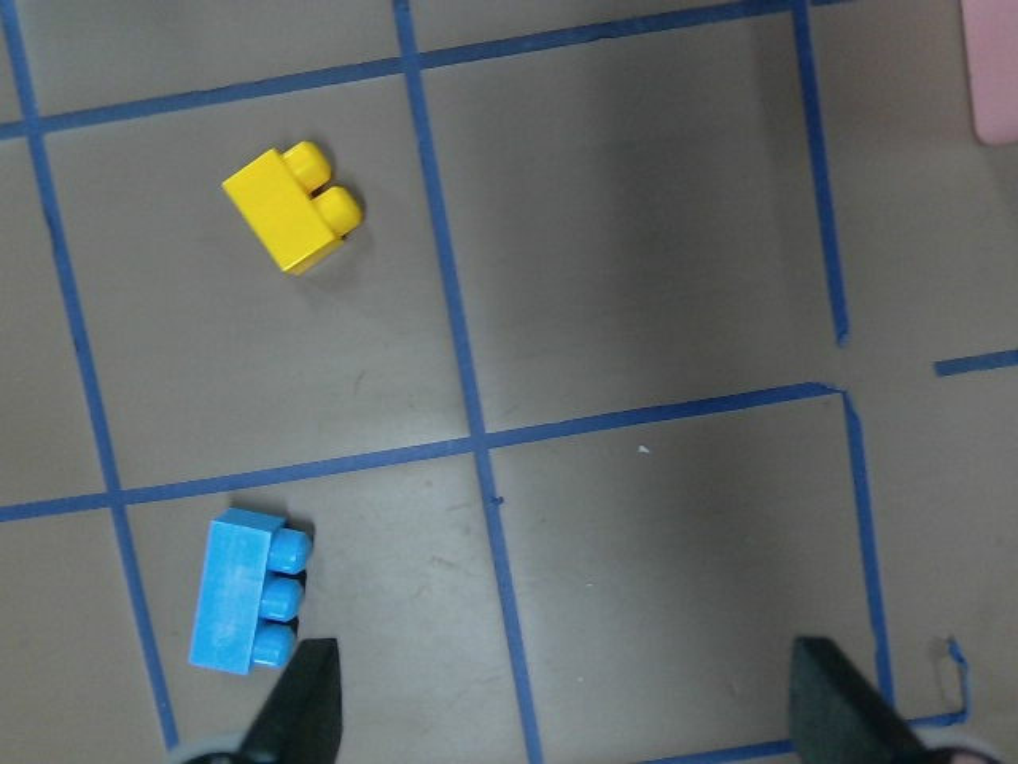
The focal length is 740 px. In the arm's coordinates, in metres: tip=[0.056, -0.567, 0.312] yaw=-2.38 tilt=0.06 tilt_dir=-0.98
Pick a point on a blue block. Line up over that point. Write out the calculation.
Blue block: at (245, 600)
Where the gripper would land: (532, 446)
Gap right in the image ≈ -0.180 m
Gap up in the image ≈ -0.088 m
Image right, in the arm's axes = (cos(yaw), sin(yaw)) = (cos(-2.38), sin(-2.38)) = (-0.724, -0.690)
Image up, in the arm's axes = (-sin(yaw), cos(yaw)) = (0.690, -0.724)
Move = gap right · image right + gap up · image up = -0.180 · (-0.724, -0.690) + (-0.088) · (0.690, -0.724) = (0.070, 0.188) m
New position = tip + move = (0.056, -0.567) + (0.070, 0.188) = (0.126, -0.379) m
Distance to move = √(0.070² + 0.188²) = 0.201 m
Lined up before moving (within 0.02 m)? 0.201 ≥ 0.02, so no
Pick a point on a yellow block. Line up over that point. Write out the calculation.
Yellow block: at (303, 223)
Where the gripper would land: (532, 446)
Gap right in the image ≈ -0.132 m
Gap up in the image ≈ 0.140 m
Image right, in the arm's axes = (cos(yaw), sin(yaw)) = (cos(-2.38), sin(-2.38)) = (-0.724, -0.690)
Image up, in the arm's axes = (-sin(yaw), cos(yaw)) = (0.690, -0.724)
Move = gap right · image right + gap up · image up = -0.132 · (-0.724, -0.690) + 0.140 · (0.690, -0.724) = (0.192, -0.010) m
New position = tip + move = (0.056, -0.567) + (0.192, -0.010) = (0.248, -0.577) m
Distance to move = √(0.192² + (-0.010)²) = 0.192 m
Lined up before moving (within 0.02 m)? 0.192 ≥ 0.02, so no
